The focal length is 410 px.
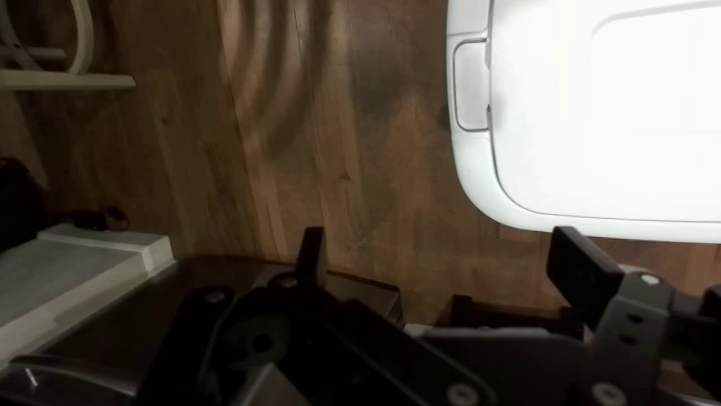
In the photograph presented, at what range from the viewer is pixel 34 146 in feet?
5.43

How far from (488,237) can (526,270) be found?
0.427 feet

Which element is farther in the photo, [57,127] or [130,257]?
[57,127]

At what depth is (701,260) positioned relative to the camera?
36.32 inches

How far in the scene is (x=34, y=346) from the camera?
1.10m

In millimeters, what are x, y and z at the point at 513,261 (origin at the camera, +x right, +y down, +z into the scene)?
(391, 150, 1075)

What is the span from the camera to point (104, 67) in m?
1.36

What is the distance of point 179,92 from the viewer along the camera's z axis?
1282mm

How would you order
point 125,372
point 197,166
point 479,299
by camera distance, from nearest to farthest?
point 125,372 → point 479,299 → point 197,166

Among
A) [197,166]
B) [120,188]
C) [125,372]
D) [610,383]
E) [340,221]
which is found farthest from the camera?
[120,188]

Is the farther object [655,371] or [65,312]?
[65,312]

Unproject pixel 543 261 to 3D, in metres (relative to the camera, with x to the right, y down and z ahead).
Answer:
(0.457, 0.146, 1.046)

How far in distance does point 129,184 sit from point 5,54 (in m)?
0.52

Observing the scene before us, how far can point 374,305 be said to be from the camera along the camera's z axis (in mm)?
1139

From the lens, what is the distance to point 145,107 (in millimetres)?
1359

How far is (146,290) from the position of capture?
1336 millimetres

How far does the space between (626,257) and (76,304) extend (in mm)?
1492

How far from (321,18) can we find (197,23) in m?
0.39

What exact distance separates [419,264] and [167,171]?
35.96 inches

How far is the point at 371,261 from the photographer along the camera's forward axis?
1241 millimetres

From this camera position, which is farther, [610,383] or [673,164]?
[673,164]

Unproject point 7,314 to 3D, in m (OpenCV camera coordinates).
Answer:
(-0.946, 0.294, 1.101)

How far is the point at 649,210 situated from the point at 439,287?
833mm
